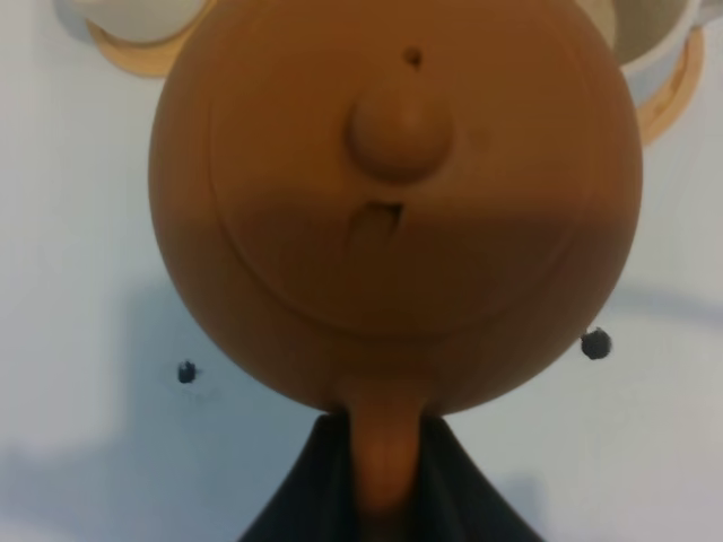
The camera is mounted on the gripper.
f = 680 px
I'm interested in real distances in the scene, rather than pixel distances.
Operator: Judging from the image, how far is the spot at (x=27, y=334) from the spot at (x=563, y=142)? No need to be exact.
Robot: Looks like 243 millimetres.
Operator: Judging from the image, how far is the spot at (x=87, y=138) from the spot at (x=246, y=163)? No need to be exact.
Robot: Looks like 203 millimetres.
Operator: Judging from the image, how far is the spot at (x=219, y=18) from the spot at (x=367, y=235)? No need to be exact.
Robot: Looks like 41 millimetres.
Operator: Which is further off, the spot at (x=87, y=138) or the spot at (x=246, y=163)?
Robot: I think the spot at (x=87, y=138).
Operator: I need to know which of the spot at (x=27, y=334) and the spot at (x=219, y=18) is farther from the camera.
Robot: The spot at (x=27, y=334).
